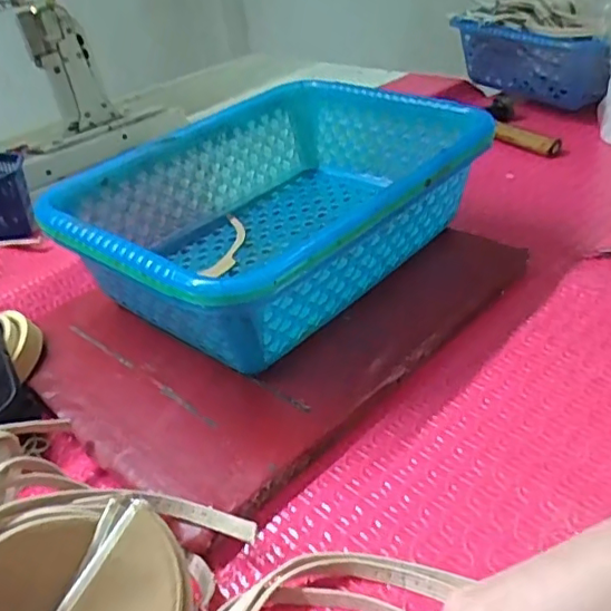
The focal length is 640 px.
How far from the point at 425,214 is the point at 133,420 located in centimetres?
30.8

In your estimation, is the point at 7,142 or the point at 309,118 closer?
the point at 309,118

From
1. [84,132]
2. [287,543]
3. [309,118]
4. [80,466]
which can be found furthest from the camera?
[84,132]

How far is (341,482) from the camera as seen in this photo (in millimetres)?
428

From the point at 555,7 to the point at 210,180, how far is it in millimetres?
536

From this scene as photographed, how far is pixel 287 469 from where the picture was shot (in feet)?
1.39

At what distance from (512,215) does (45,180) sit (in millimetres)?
613

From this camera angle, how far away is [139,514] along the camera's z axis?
1.157ft

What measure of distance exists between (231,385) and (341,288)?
4.64 inches

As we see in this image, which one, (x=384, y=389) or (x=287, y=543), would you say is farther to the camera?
(x=384, y=389)

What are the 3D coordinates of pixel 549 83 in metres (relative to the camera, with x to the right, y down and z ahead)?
(0.332, -0.304, 0.877)

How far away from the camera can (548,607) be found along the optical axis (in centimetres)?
21.1

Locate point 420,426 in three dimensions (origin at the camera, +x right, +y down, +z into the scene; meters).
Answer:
(0.083, 0.087, 0.461)

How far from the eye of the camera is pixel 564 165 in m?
0.78

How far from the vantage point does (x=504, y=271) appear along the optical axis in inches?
25.07

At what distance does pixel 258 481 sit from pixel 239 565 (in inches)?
2.11

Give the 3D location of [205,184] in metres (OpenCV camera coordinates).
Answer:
(-0.105, -0.127, 0.677)

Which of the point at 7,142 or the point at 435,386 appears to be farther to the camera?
the point at 7,142

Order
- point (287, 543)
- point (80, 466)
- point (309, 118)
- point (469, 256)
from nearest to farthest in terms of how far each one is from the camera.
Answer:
point (287, 543) → point (80, 466) → point (469, 256) → point (309, 118)

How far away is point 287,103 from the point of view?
29.04 inches

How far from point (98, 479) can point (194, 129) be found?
35.9cm

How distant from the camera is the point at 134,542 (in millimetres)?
347

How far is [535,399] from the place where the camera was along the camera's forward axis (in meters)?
0.47
